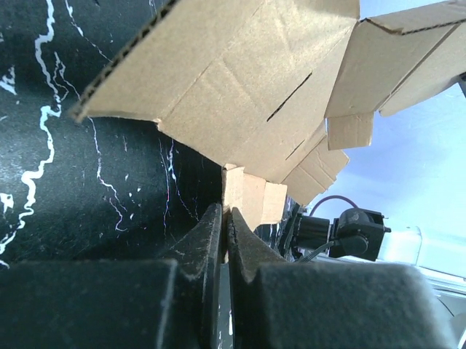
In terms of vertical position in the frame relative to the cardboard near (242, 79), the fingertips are further down.
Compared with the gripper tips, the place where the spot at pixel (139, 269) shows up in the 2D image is lower.
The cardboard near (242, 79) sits 10.0 cm from the camera.
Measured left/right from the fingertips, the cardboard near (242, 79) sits 0.7 cm right.
